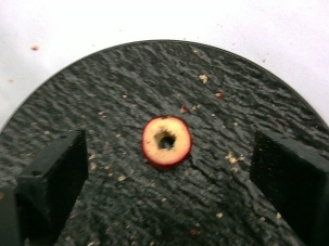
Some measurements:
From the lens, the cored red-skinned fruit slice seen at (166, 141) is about 13.2 cm away.
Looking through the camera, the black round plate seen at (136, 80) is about 15.0 cm away.
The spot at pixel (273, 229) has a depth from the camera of 12.9 cm.
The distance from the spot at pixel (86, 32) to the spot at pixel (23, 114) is 8.2 cm.
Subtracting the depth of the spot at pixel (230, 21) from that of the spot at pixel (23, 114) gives -3.7 cm.
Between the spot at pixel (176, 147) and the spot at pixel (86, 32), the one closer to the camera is the spot at pixel (176, 147).
